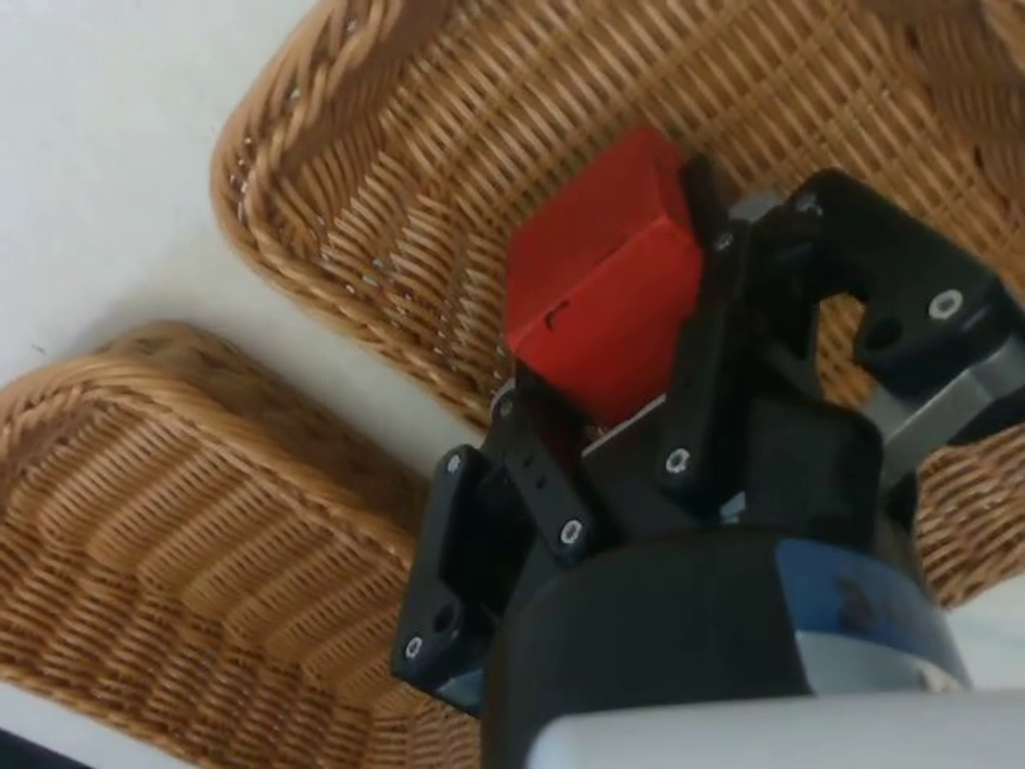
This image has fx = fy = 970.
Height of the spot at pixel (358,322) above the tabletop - 0.06m
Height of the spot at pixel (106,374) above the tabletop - 0.06m
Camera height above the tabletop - 0.28m
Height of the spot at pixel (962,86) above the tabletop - 0.03m
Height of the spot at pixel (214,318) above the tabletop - 0.00m
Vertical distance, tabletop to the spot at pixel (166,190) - 0.00m
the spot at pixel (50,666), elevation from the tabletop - 0.06m
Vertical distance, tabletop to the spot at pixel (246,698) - 0.03m
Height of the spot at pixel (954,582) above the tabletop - 0.06m
